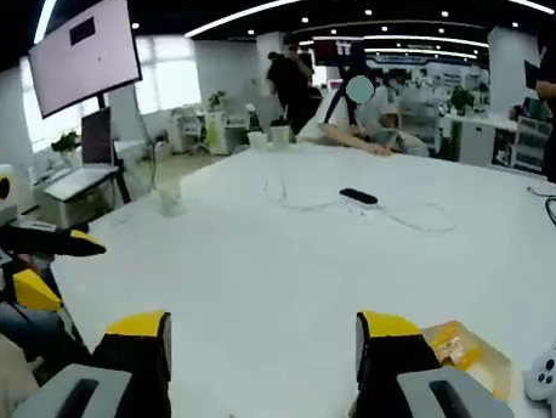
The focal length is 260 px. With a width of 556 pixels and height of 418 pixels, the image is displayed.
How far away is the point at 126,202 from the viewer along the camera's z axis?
1.01 metres

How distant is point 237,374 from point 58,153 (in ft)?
9.05

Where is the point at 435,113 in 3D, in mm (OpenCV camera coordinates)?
(1316, -764, 1733)

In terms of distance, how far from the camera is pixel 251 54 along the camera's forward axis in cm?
570.1

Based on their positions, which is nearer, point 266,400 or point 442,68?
point 266,400

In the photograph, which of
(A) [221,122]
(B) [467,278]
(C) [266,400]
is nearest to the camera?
(C) [266,400]

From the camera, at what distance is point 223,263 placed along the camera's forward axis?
19.09 inches

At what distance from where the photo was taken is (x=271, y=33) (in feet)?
17.17

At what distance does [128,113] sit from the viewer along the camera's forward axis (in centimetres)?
397.5

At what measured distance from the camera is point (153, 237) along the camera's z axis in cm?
58.7

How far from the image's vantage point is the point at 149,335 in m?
0.08

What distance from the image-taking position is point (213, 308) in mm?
381

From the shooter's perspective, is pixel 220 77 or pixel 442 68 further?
pixel 220 77

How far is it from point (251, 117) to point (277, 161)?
2844 mm

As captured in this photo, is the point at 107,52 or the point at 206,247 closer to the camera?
the point at 206,247

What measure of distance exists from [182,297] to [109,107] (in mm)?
789

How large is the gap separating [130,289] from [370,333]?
0.47 m

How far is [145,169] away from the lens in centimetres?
388.4

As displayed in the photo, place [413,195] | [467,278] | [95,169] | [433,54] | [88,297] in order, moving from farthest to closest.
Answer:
[433,54]
[95,169]
[413,195]
[88,297]
[467,278]

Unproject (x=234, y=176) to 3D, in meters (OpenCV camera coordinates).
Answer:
(-0.158, -0.118, 0.928)

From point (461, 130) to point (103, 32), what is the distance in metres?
2.94

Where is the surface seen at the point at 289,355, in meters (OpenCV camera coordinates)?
(0.017, 0.192, 0.298)

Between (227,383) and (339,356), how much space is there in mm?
144
